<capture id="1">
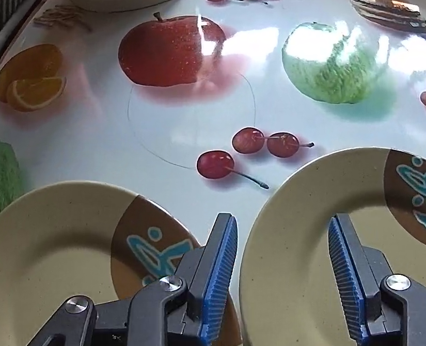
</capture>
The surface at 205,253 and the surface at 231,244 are 0.015m apart.
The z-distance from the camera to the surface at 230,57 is 0.219m.
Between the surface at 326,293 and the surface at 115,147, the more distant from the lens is the surface at 115,147.
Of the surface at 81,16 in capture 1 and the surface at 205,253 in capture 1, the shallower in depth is the surface at 205,253 in capture 1.
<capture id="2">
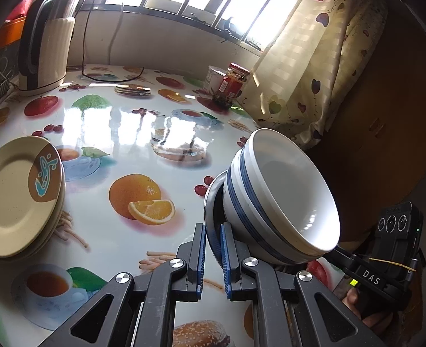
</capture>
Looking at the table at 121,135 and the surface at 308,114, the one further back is the surface at 308,114.
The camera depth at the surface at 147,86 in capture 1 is 0.206m.
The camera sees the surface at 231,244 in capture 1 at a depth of 0.111m.
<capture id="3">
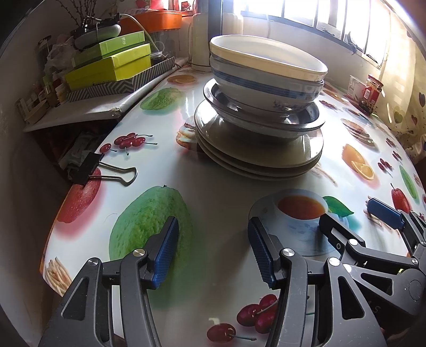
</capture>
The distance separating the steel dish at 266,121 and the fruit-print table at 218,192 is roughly 0.074m.
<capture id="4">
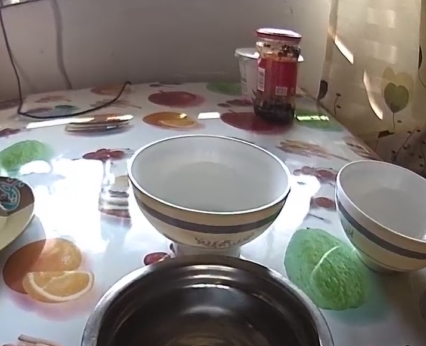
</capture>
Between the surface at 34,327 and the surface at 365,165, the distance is 0.296m.
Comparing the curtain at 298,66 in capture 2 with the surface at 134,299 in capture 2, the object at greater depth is the curtain at 298,66 in capture 2.
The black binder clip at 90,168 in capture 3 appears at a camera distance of 0.162m.
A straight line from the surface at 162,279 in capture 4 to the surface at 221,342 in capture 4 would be 0.053m long.
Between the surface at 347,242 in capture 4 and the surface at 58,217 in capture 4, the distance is 0.263m.
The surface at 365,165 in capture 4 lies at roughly 0.309m from the camera.
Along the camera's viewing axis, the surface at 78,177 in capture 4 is 0.377m out.
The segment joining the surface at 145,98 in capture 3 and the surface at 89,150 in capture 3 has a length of 0.408m.
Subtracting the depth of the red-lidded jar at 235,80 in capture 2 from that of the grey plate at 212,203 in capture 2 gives -0.311m.
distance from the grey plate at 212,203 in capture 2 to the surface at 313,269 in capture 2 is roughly 0.244m
